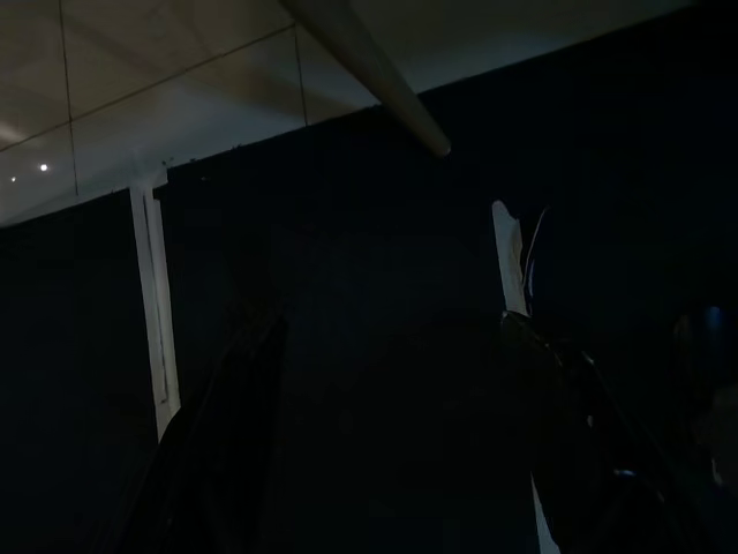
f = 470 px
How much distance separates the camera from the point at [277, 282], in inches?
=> Approximately 24.8 in.
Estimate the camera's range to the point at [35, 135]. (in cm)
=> Approximately 82.9 cm.
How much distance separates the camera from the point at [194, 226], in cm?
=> Approximately 68.7 cm.
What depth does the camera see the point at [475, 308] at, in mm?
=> Approximately 535 mm.
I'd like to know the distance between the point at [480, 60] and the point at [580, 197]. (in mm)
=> Approximately 209 mm.
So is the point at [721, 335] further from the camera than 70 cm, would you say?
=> No.
